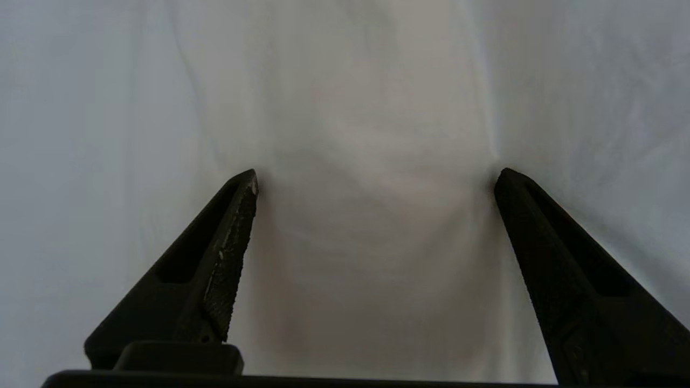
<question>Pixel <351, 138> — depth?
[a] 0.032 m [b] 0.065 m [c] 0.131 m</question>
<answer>c</answer>
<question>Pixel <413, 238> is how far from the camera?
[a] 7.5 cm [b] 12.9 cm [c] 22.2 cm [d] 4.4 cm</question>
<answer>b</answer>
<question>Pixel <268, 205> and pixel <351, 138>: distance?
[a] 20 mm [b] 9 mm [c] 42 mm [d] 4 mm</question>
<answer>c</answer>
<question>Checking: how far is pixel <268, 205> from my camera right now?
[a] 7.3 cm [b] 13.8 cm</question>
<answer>b</answer>
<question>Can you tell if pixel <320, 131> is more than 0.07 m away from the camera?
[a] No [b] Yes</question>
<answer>b</answer>
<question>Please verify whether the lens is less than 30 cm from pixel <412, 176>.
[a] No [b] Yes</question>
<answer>b</answer>
